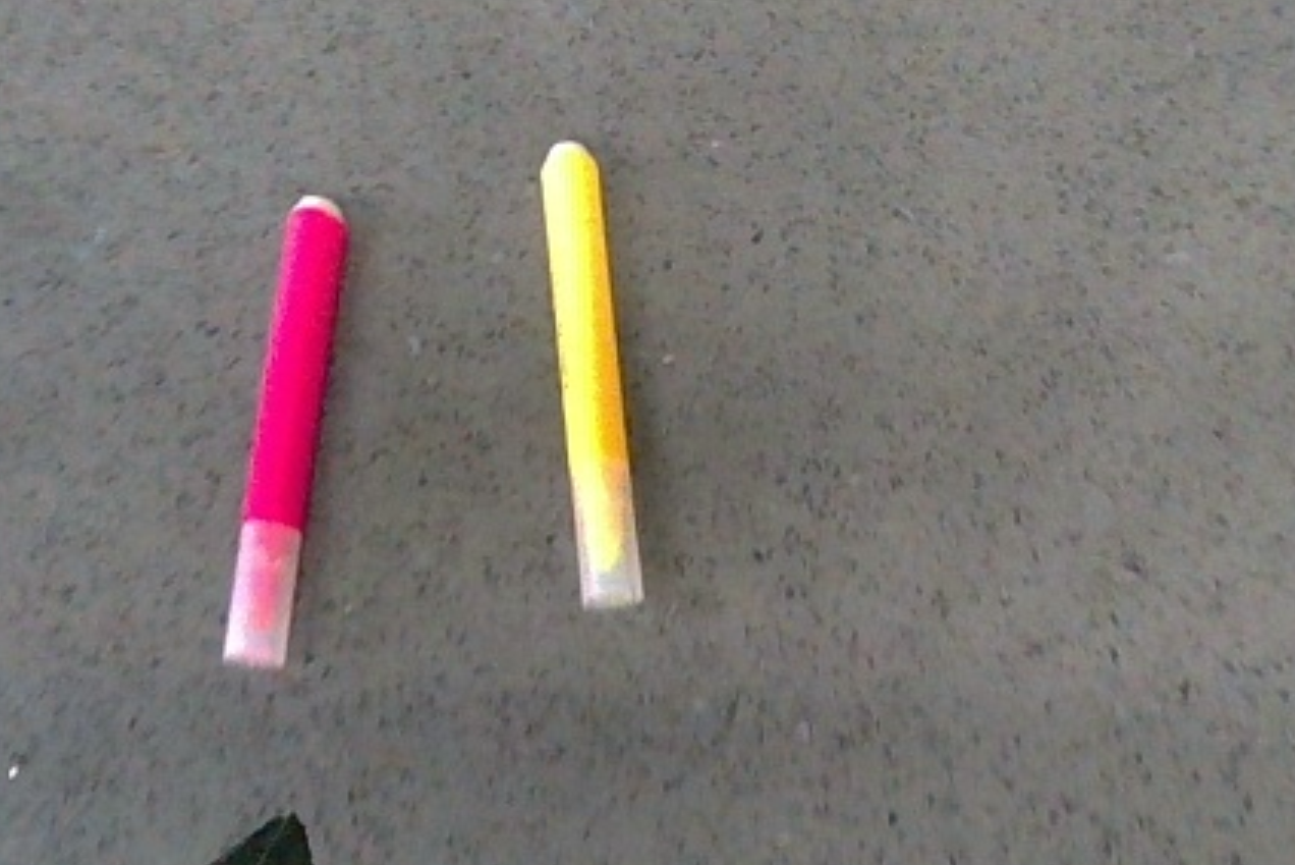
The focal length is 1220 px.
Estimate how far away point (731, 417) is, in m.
0.32
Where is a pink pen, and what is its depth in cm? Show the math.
Position in the image: (316, 227)
Endpoints: (251, 666), (321, 200)
Size in the image = √((321 − 251)² + (666 − 200)²) = 471 px
True size ≈ 13.1 cm
Depth = focal length × true size ÷ size in the image = 1220 × 13.1 ÷ 471 = 33.9 cm
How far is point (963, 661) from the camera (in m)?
0.30
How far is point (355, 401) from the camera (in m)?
0.33
